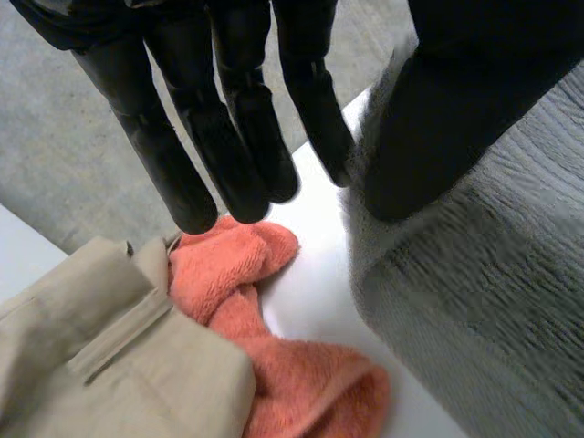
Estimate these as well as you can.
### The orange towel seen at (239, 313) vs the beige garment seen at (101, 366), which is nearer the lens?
beige garment

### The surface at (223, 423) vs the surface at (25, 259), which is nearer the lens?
surface at (223, 423)

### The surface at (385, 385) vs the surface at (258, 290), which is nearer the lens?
surface at (385, 385)

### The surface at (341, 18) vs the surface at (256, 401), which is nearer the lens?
surface at (256, 401)

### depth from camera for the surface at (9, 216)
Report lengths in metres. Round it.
0.48

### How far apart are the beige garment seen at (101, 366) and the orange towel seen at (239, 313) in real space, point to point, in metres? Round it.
0.08

